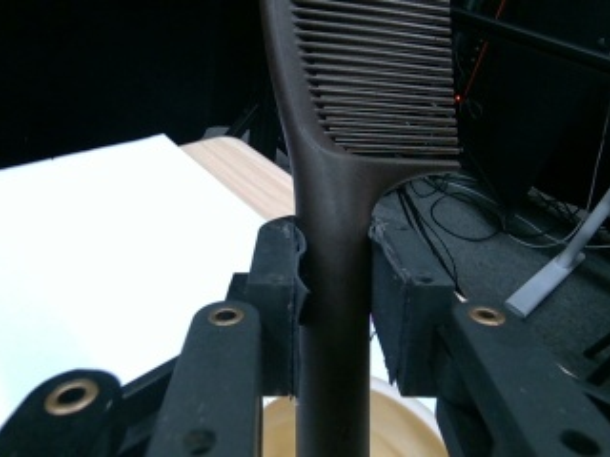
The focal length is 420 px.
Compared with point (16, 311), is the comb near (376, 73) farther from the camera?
No.
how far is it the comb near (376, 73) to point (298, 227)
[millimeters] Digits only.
41
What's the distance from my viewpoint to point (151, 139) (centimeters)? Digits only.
45.8
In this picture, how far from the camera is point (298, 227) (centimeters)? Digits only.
9.7
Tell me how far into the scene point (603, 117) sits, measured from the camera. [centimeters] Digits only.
137.4
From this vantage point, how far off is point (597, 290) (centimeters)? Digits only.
140.4
